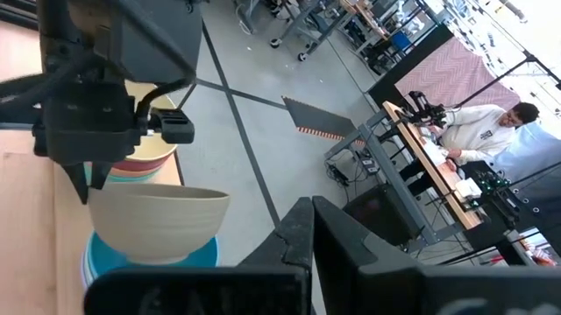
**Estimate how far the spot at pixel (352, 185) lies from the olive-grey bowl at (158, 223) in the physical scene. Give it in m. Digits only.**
2.695

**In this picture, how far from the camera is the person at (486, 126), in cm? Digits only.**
239.3

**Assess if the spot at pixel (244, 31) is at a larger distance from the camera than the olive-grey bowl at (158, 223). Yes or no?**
yes

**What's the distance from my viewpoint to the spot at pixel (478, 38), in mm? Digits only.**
4044

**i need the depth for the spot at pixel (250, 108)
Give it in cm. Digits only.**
249.7

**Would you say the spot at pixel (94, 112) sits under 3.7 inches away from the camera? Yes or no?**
no

